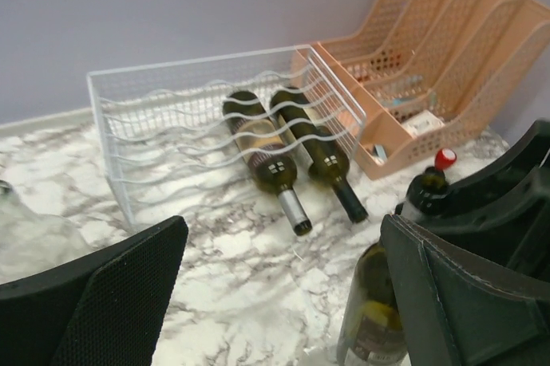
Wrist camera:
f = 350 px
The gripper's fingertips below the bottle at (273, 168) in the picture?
Yep.
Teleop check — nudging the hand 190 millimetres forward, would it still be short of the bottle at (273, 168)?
Yep.
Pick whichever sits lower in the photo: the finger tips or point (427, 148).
The finger tips.
